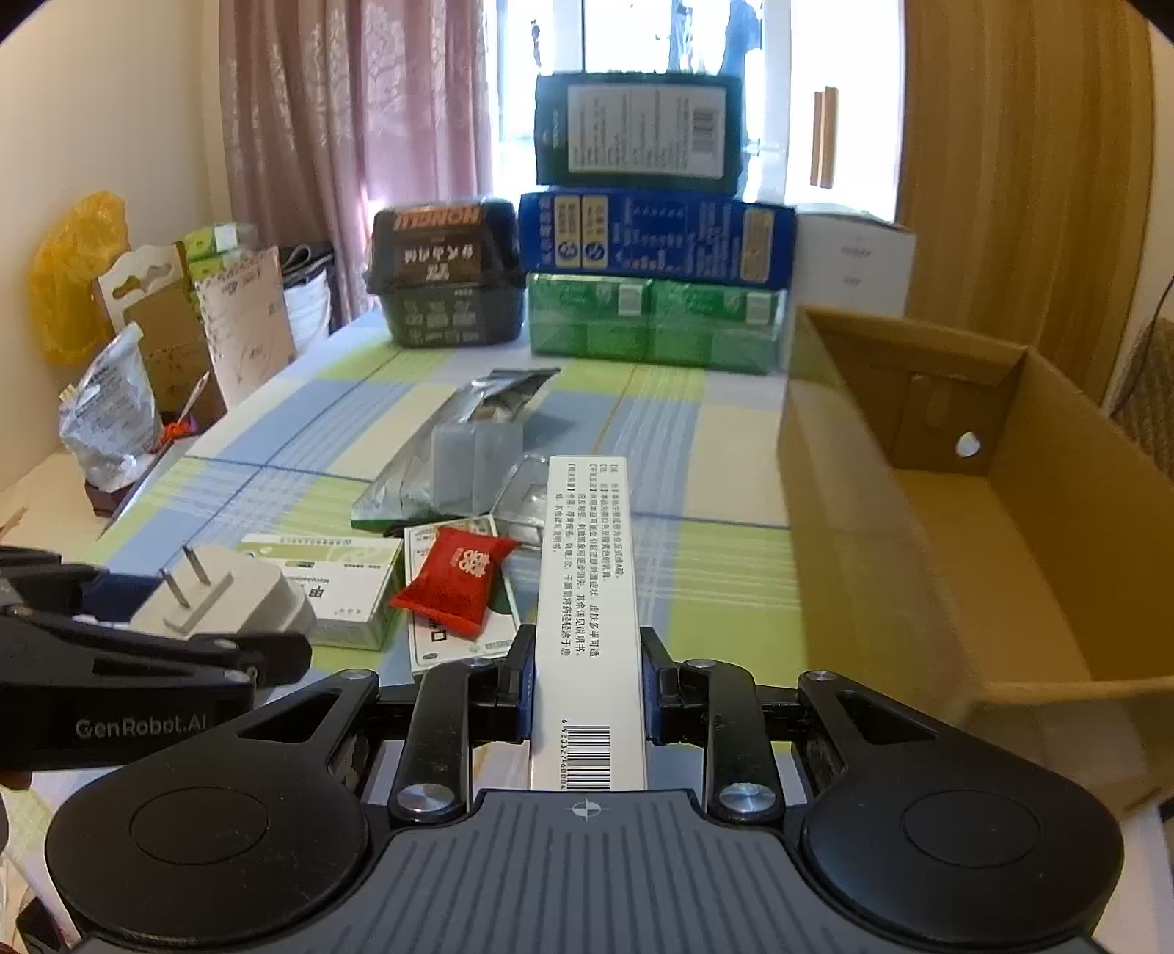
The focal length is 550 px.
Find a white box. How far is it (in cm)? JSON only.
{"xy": [588, 687], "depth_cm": 11.1}
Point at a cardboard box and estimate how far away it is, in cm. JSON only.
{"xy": [687, 236], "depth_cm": 48.4}
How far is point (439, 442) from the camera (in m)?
0.318
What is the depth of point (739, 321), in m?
0.517
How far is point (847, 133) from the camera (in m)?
0.714
